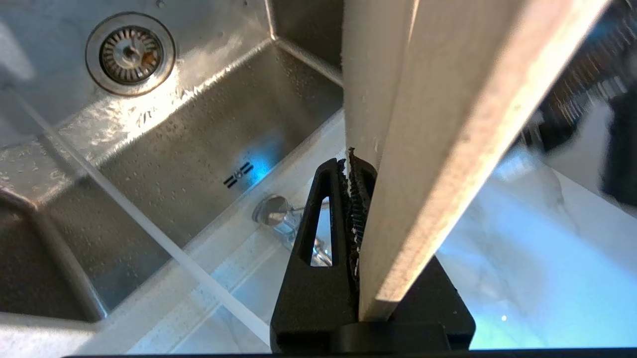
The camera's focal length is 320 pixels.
Judging by eye, the surface at column 592, row 256 is fifty-two centimetres from the camera.
The camera is separated from the sink near column 199, row 129 by fifty-two centimetres.
Of the surface at column 553, row 327 and the surface at column 481, row 210, the lower depth value goes to the surface at column 553, row 327.
Seen from the camera, the surface at column 479, row 276 lies at a depth of fifty centimetres.
Going straight from the surface at column 481, row 210 to the sink near column 199, row 129 covers fifty centimetres.
Seen from the camera, the surface at column 260, row 151 lies further off than the surface at column 65, row 36 by about fourteen centimetres.
The surface at column 218, row 265 is at a depth of fifty centimetres.
